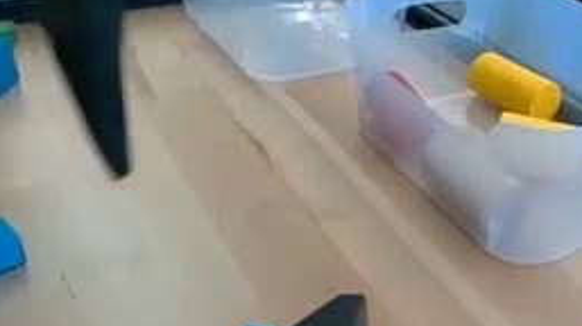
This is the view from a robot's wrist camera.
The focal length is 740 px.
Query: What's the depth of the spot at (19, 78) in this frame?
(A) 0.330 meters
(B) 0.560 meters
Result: B
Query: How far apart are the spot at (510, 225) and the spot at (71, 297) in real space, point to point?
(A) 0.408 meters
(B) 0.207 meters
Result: B
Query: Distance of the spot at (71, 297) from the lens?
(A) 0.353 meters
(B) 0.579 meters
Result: A
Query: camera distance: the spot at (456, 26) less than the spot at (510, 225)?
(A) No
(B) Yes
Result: A
